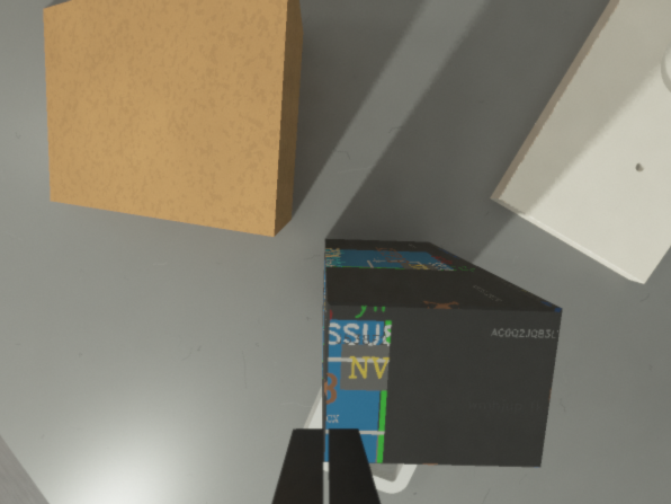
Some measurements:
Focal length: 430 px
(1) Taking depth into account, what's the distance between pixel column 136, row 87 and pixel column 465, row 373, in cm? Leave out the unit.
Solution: 18
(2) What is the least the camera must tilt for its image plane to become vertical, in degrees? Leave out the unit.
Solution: 82
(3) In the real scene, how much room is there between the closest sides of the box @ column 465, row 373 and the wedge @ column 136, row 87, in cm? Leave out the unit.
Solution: 2
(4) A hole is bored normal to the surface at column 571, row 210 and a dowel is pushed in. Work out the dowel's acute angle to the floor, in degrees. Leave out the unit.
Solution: 90
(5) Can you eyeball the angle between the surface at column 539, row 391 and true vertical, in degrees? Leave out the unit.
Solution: 90
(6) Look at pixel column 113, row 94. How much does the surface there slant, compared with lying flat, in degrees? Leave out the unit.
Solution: 33
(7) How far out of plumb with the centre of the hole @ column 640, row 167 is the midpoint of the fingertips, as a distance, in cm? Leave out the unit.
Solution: 19
